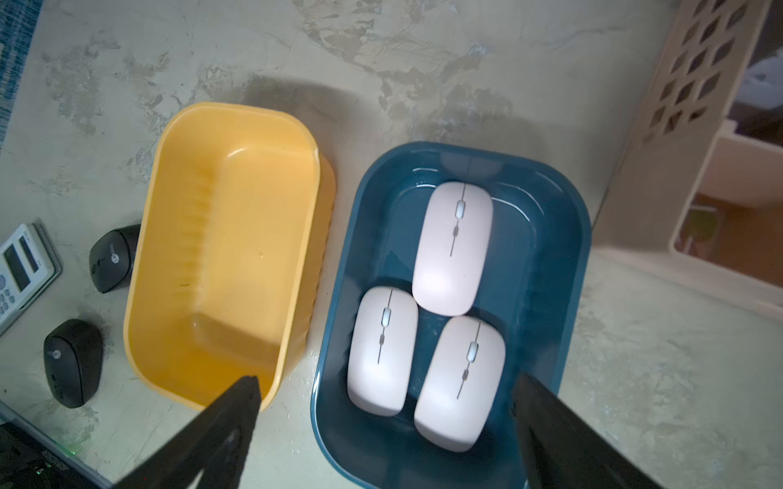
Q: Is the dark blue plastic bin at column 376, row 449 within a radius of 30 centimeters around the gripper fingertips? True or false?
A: True
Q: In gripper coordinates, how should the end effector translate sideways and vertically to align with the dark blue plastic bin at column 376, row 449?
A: Left 1.0 centimeters, down 16.7 centimeters
